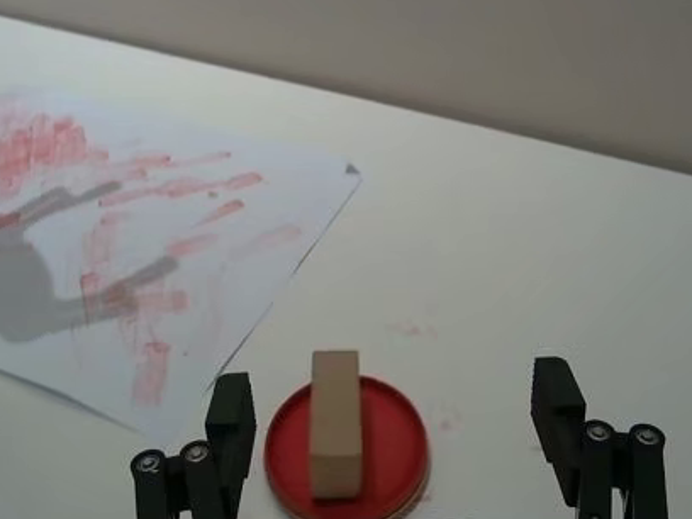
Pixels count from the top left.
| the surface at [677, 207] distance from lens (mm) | 386 |
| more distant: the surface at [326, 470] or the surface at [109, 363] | surface at [109, 363] |
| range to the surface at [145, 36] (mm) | 548 |
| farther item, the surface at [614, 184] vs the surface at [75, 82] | surface at [75, 82] |
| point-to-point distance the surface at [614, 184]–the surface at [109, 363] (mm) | 304 |
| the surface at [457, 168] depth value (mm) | 420 |
